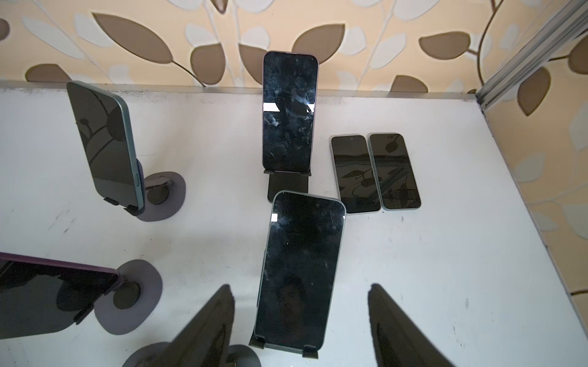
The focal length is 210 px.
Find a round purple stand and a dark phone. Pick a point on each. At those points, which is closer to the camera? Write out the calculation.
Round purple stand: pixel (119, 321), depth ≈ 27.7 cm
Dark phone: pixel (354, 171), depth ≈ 38.2 cm
Comparison: 27.7 < 38.2
Answer: round purple stand
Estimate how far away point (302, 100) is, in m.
0.273
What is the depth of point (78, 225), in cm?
32.3
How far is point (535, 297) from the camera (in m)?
0.322
